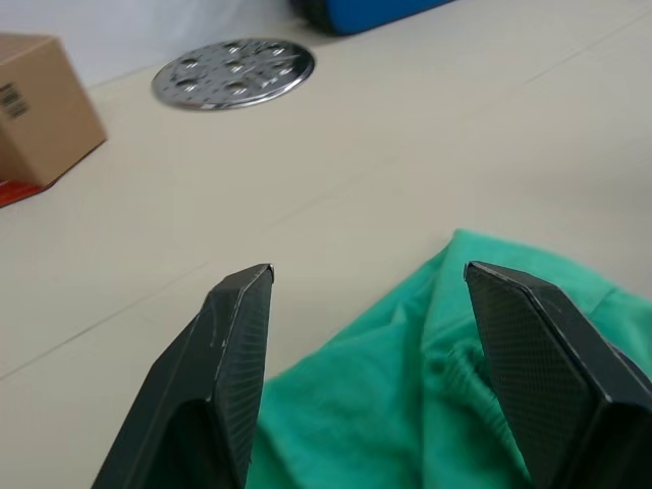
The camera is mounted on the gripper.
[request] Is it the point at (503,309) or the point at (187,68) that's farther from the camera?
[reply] The point at (187,68).
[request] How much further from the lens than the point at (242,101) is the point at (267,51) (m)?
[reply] About 0.088 m.
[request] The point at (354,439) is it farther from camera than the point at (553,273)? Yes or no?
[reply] No.
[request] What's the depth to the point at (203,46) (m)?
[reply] About 0.577 m.
